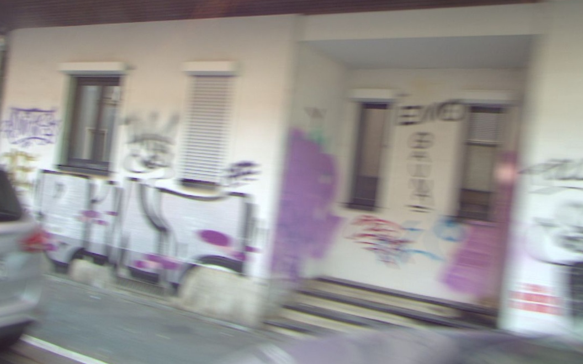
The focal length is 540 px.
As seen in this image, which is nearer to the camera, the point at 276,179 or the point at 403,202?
the point at 276,179

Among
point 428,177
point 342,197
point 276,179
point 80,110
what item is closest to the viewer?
point 276,179

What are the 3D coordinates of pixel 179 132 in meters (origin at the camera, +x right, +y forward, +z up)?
(-1.39, 6.71, 0.58)

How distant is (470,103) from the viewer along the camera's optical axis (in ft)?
20.5

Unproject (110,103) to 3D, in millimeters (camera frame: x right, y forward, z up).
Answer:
(-2619, 7828, 1086)

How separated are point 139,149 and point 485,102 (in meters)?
4.23

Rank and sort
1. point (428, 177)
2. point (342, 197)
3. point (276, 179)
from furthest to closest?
point (342, 197) → point (428, 177) → point (276, 179)

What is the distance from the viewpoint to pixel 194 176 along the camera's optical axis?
257 inches

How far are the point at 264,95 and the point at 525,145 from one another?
2787mm

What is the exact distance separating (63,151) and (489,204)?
5.74 metres

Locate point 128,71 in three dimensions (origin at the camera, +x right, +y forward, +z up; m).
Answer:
(-2.14, 7.12, 1.39)

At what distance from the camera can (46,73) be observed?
7.90 m

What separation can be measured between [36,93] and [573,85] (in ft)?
22.9

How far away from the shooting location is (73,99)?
7767 millimetres

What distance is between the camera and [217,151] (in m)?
6.39

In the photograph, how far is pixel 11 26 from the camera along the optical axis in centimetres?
819

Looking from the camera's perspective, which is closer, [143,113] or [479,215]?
[479,215]

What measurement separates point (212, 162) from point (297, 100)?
122cm

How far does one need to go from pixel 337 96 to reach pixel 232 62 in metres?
1.34

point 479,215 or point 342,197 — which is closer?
point 479,215

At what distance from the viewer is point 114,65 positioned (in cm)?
711

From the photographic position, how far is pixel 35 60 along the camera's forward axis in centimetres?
803

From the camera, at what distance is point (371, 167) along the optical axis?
10866 millimetres
